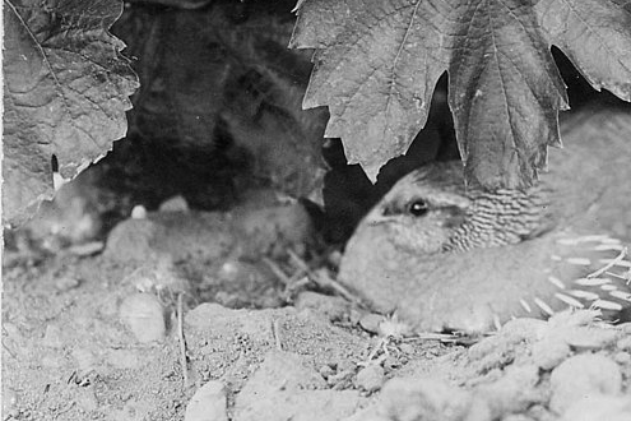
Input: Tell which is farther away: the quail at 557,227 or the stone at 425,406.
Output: the quail
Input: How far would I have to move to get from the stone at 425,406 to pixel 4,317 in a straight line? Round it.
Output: 19 centimeters
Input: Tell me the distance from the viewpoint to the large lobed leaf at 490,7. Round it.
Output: 59 centimeters
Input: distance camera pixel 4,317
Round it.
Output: 61 centimeters
